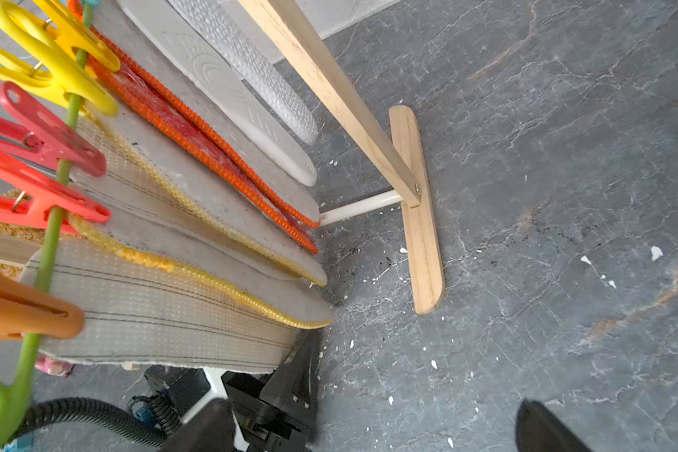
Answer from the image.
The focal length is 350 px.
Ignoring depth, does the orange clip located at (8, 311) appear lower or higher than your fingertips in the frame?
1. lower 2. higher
2.
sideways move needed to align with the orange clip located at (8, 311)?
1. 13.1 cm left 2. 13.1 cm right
1.
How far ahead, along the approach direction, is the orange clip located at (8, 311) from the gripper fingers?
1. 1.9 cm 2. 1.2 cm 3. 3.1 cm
3.
